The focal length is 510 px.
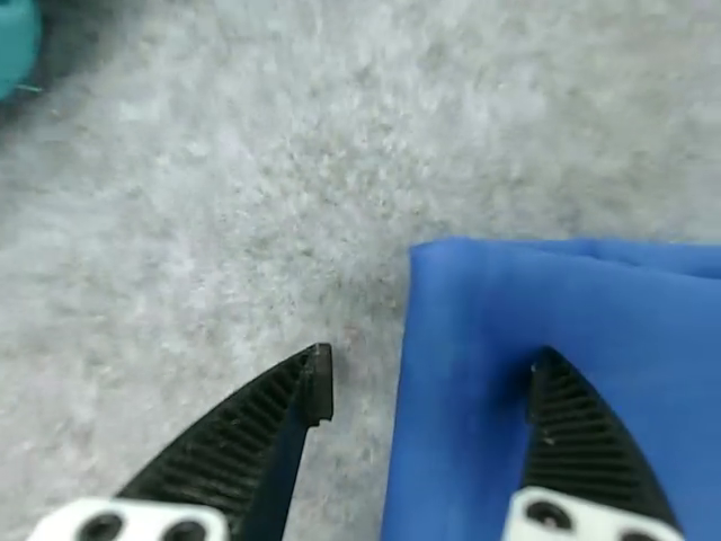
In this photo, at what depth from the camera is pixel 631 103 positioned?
0.120 m

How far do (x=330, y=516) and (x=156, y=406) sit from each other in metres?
0.056

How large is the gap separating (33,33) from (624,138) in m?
0.130

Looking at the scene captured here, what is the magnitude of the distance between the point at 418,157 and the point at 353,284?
0.034 m

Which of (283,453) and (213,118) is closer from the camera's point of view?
(283,453)

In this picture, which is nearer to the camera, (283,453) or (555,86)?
(283,453)

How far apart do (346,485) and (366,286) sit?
0.055 meters

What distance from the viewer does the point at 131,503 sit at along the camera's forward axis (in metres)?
0.076

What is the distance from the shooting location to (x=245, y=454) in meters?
0.089

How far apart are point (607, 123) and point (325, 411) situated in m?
0.094

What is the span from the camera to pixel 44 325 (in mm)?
126

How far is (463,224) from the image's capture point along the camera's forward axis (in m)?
0.124

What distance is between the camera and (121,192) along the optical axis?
0.120 m

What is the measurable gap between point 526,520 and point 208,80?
10.5 centimetres

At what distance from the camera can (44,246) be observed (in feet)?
0.400

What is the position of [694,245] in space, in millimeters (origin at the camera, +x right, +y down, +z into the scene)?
(86, -5, 128)

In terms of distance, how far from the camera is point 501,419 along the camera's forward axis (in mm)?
119

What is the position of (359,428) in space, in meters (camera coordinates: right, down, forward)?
(0.003, 0.043, 0.135)

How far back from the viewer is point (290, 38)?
0.114 m

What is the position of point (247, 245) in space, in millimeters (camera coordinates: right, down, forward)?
(-24, -5, 123)
